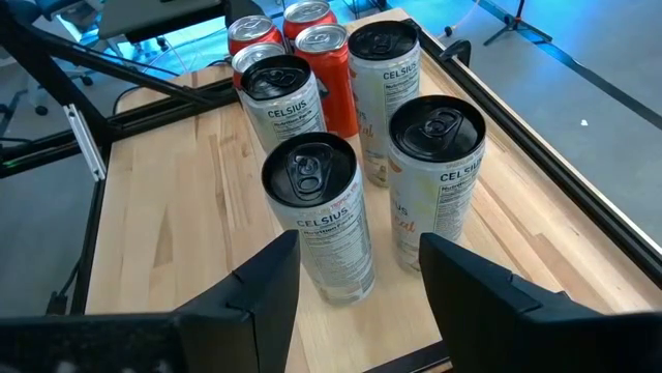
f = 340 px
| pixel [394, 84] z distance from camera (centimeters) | 25.6 |
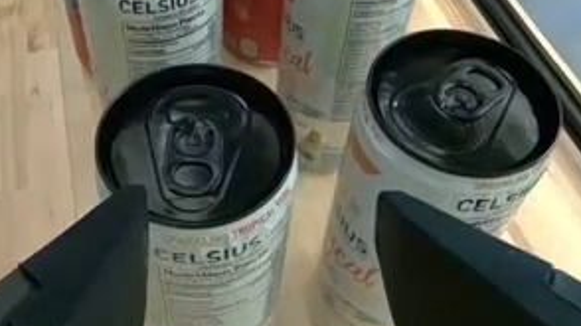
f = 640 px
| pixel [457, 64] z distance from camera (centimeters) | 19.7 |
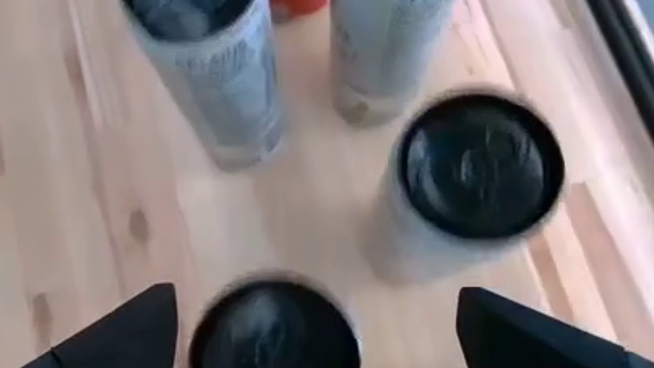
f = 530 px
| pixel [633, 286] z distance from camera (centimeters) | 46.8 |
